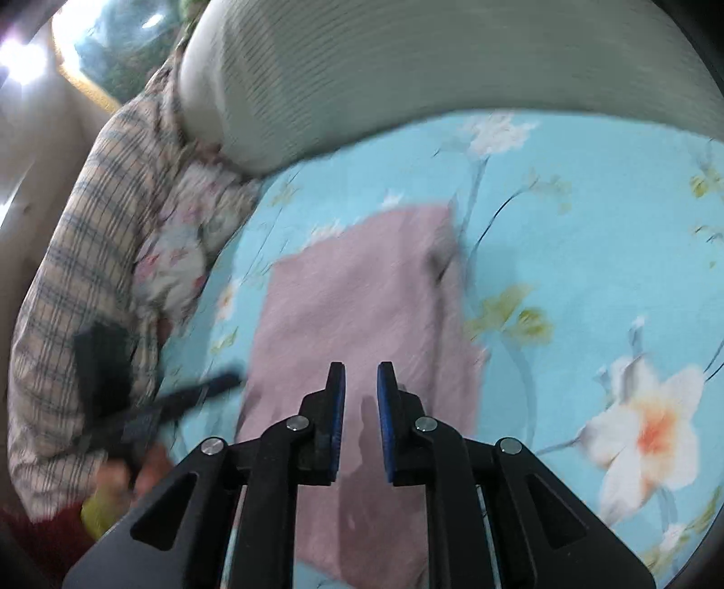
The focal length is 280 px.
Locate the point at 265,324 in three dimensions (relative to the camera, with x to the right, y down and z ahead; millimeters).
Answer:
(-108, 32, 294)

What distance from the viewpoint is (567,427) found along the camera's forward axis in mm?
125

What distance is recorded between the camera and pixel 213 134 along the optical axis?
17.57 inches

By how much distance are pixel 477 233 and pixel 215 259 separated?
0.566 metres

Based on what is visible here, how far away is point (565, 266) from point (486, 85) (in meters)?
0.224

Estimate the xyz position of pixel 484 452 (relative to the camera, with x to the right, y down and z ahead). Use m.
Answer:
(0.036, 0.046, 0.067)

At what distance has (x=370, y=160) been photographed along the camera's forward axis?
1.121 feet

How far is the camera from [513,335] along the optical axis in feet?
0.564

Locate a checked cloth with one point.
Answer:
[77, 281]

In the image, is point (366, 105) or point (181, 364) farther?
point (181, 364)

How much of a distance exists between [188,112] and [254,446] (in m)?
0.639

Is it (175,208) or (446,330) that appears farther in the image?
(175,208)

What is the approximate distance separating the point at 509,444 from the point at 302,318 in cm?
22.4

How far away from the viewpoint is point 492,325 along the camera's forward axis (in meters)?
0.184

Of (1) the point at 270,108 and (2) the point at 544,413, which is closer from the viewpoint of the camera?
(2) the point at 544,413

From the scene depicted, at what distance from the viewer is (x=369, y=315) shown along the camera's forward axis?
0.719ft

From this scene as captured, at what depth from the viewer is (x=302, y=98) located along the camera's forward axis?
0.329 m

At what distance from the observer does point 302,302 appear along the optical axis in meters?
0.271
